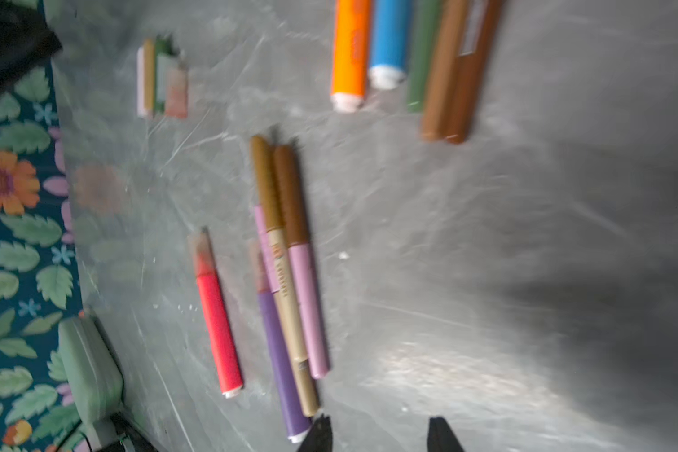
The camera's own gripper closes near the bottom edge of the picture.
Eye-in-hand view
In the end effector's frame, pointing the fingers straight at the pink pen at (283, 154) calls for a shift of 5 cm left and 6 cm up.
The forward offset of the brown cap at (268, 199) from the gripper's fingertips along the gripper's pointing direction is 13 cm.
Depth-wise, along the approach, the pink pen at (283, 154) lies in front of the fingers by 13 cm.
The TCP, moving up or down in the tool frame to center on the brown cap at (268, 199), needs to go 3 cm up.
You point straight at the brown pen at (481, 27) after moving 4 cm right and 11 cm up.
